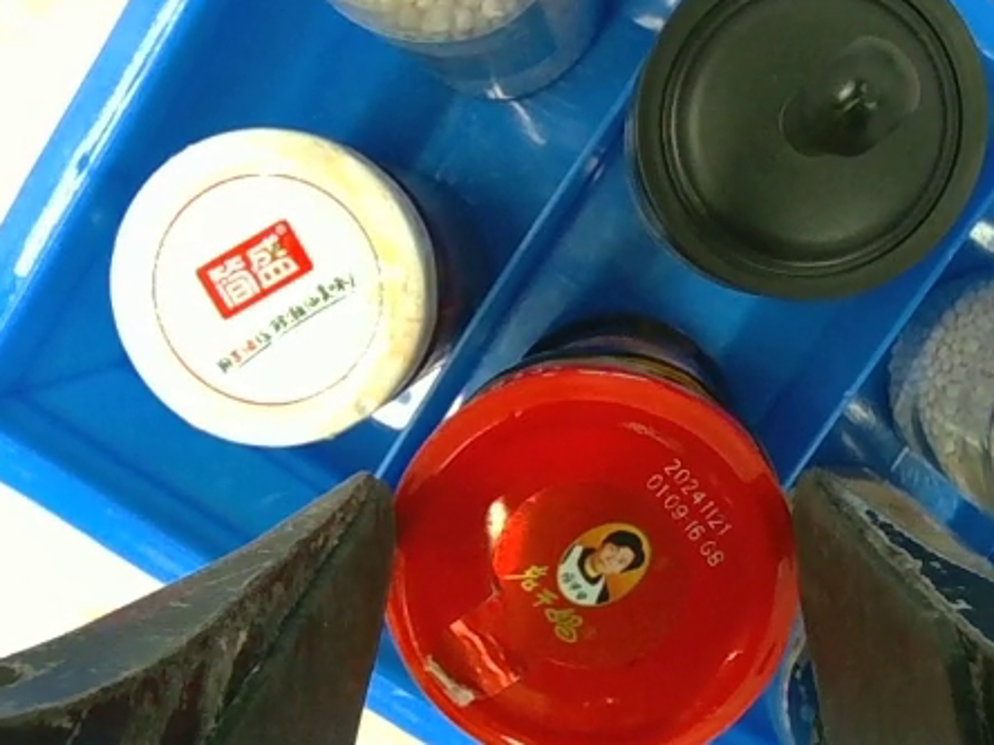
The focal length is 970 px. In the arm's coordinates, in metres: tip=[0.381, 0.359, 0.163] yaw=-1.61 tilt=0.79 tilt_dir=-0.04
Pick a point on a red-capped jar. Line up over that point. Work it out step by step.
Red-capped jar: pixel (594, 558)
Where the gripper would land: (592, 491)
Offset right in the picture ≈ 0.000 m
Offset up in the picture ≈ -0.008 m
Picture right, in the arm's axes = (cos(yaw), sin(yaw)) = (cos(-1.61), sin(-1.61)) = (-0.039, -0.999)
Picture up, in the arm's axes = (-sin(yaw), cos(yaw)) = (0.999, -0.039)
Move = offset right * picture right + offset up * picture up = 0.000 * (-0.039, -0.999) + (-0.008) * (0.999, -0.039) = (-0.008, 0.000) m
Target = tip + move = (0.381, 0.359) + (-0.008, 0.000) = (0.373, 0.359) m
Length of the move = sqrt((-0.008)^2 + 0.000^2) = 0.008 m
Lined up to begin with (within 0.02 m)? 0.008 < 0.02, so yes
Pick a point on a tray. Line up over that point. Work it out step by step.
Tray: pixel (231, 54)
Where the gripper would land: (592, 491)
Offset right in the picture ≈ -0.083 m
Offset up in the picture ≈ 0.082 m
Picture right, in the arm's axes = (cos(yaw), sin(yaw)) = (cos(-1.61), sin(-1.61)) = (-0.039, -0.999)
Picture up, in the arm's axes = (-sin(yaw), cos(yaw)) = (0.999, -0.039)
Move = offset right * picture right + offset up * picture up = -0.083 * (-0.039, -0.999) + 0.082 * (0.999, -0.039) = (0.085, 0.080) m
Target = tip + move = (0.381, 0.359) + (0.085, 0.080) = (0.466, 0.439) m
Length of the move = sqrt(0.085^2 + 0.080^2) = 0.117 m
Lined up to begin with (within 0.02 m)? 0.117 >= 0.02, so no
